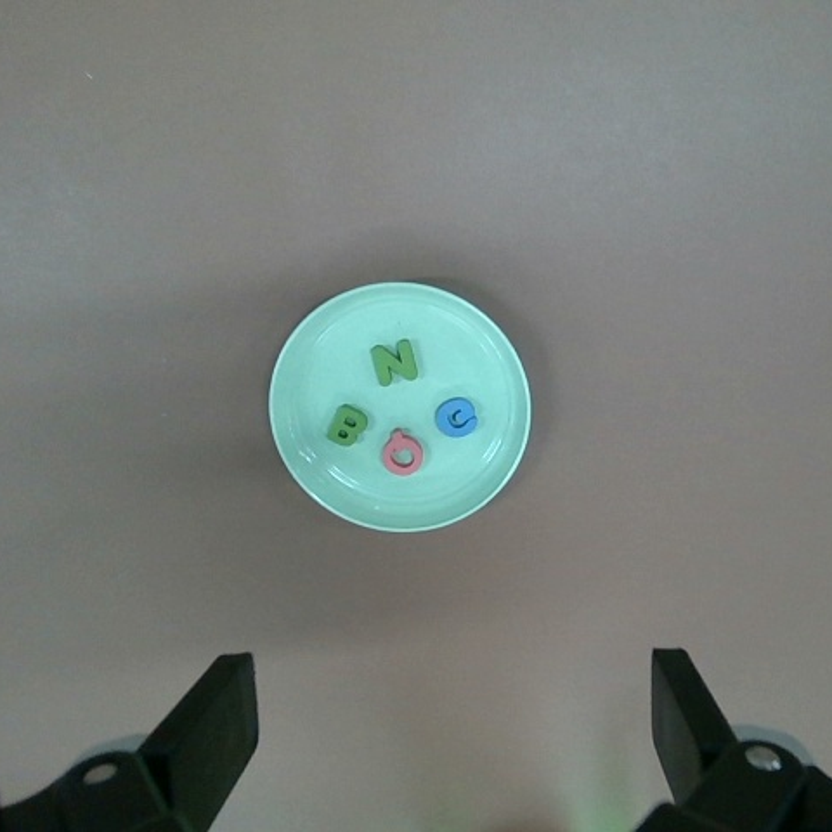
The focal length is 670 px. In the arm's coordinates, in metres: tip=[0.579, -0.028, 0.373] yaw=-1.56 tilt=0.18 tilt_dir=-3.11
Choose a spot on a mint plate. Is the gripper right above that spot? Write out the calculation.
Mint plate: pixel (312, 470)
Spot straight below the gripper: (476, 357)
Gap right in the image ≈ -0.131 m
Gap up in the image ≈ -0.087 m
Image right, in the arm's axes = (cos(yaw), sin(yaw)) = (cos(-1.56), sin(-1.56)) = (0.011, -1.000)
Image up, in the arm's axes = (-sin(yaw), cos(yaw)) = (1.000, 0.011)
Move = gap right × image right + gap up × image up = -0.131 × (0.011, -1.000) + (-0.087) × (1.000, 0.011) = (-0.088, 0.130) m
Target = tip + move = (0.579, -0.028) + (-0.088, 0.130) = (0.491, 0.102) m
Length of the move = √((-0.088)² + 0.130²) = 0.157 m
Lined up (within 0.02 m)? 0.157 ≥ 0.02, so no
